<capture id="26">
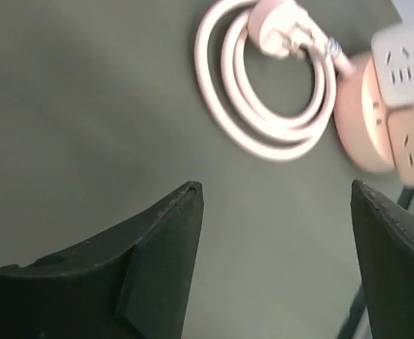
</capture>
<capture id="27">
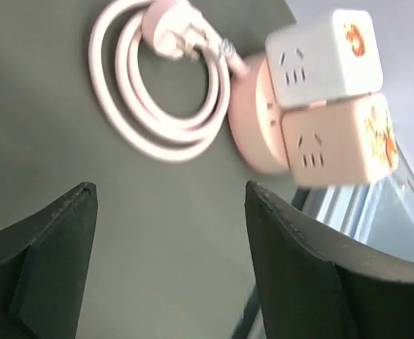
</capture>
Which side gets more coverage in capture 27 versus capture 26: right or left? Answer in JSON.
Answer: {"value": "right"}
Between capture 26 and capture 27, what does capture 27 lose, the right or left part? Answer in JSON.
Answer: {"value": "left"}
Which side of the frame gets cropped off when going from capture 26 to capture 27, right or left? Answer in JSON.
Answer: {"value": "left"}
